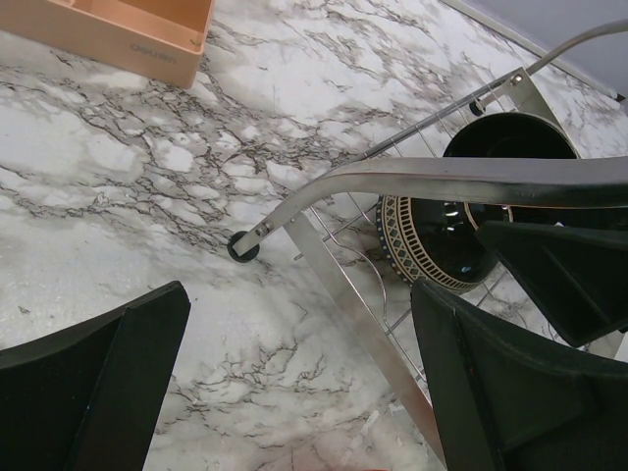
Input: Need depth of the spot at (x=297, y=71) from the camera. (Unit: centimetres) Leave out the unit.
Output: 37.4
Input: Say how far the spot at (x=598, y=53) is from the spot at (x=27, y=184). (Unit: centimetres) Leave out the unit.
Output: 88.0
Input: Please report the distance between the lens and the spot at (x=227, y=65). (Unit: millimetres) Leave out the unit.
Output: 337
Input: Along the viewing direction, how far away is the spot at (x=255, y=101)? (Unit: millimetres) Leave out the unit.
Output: 340
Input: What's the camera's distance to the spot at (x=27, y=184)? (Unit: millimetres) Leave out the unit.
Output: 240
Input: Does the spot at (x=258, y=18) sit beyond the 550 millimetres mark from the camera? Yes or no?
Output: no
